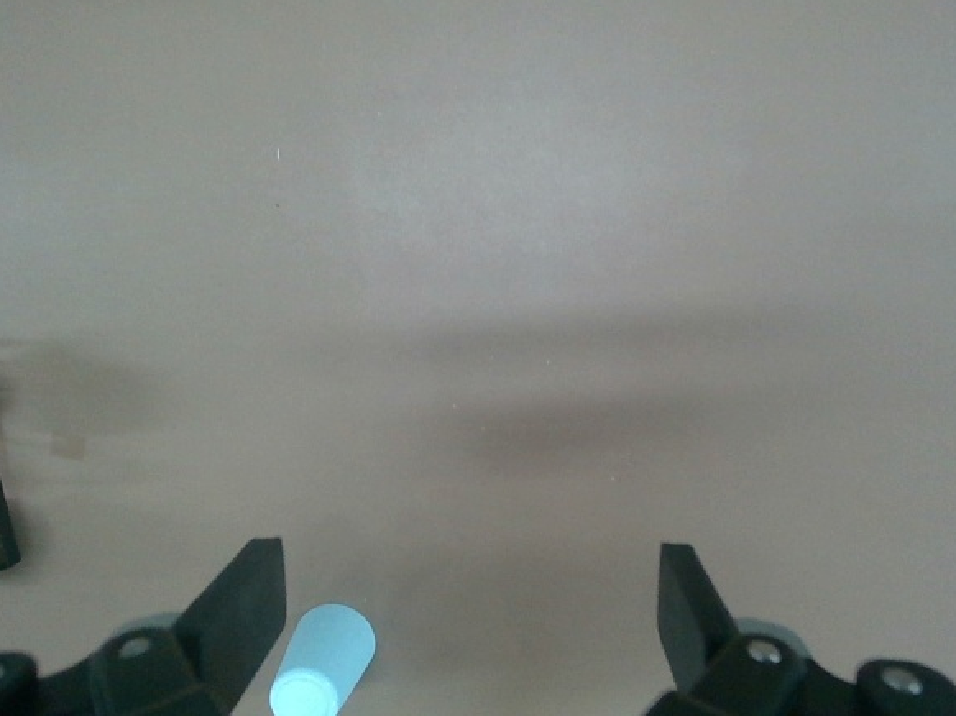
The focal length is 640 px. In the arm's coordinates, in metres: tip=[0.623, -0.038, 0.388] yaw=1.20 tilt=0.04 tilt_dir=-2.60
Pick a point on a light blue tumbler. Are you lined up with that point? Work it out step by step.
Light blue tumbler: pixel (327, 657)
Spot straight below the gripper: (516, 350)
Gap right in the picture ~ -0.160 m
Gap up in the picture ~ -0.248 m
Picture right, in the arm's axes = (cos(yaw), sin(yaw)) = (cos(1.20), sin(1.20)) = (0.362, 0.932)
Picture up, in the arm's axes = (-sin(yaw), cos(yaw)) = (-0.932, 0.362)
Move = gap right * picture right + gap up * picture up = -0.160 * (0.362, 0.932) + (-0.248) * (-0.932, 0.362) = (0.173, -0.239) m
New position = tip + move = (0.623, -0.038) + (0.173, -0.239) = (0.796, -0.277) m
Length of the move = sqrt(0.173**2 + (-0.239)**2) = 0.295 m
Lined up (within 0.02 m)? 0.295 >= 0.02, so no
